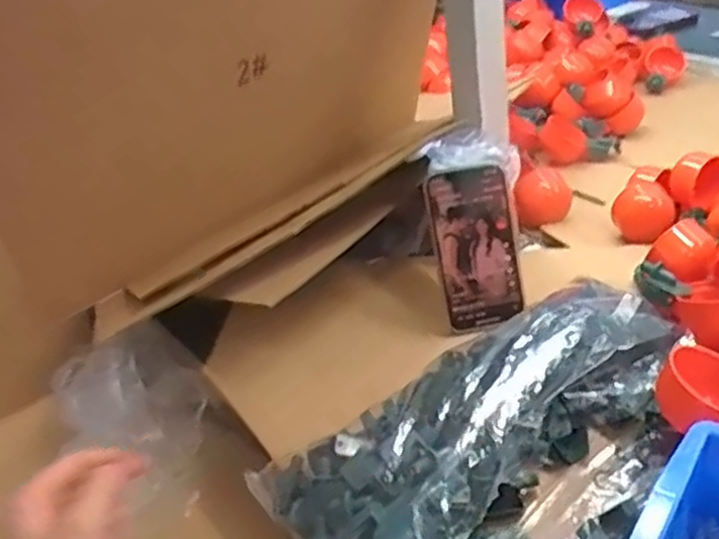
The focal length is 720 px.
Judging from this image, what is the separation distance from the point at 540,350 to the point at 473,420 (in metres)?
0.08

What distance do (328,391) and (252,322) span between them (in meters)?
0.10

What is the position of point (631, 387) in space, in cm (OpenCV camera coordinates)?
(19.3, 8.4, 49.6)

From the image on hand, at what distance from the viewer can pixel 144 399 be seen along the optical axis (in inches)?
27.47

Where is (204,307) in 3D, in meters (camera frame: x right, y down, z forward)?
(-0.139, 0.034, 0.698)

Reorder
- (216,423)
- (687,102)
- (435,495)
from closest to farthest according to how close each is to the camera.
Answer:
(435,495), (216,423), (687,102)

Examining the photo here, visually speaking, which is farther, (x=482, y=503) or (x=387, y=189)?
(x=387, y=189)

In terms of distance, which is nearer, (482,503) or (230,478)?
(482,503)

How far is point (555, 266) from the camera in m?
0.70

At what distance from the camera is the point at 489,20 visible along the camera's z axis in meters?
0.65

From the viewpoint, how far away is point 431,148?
0.66 meters

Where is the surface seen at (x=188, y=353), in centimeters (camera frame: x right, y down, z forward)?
(-15.7, 7.8, 71.6)

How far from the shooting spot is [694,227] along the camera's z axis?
59.2cm

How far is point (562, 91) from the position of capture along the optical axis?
3.251 ft

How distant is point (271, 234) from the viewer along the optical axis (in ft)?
2.15

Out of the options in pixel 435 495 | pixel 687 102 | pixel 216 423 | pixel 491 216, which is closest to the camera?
pixel 435 495

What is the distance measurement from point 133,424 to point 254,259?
185mm

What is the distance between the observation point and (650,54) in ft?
3.72

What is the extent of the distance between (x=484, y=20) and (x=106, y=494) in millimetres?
484

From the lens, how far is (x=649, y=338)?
0.51 metres

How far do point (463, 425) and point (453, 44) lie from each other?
0.37 metres

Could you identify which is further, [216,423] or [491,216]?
[216,423]

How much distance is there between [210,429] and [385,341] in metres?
0.18
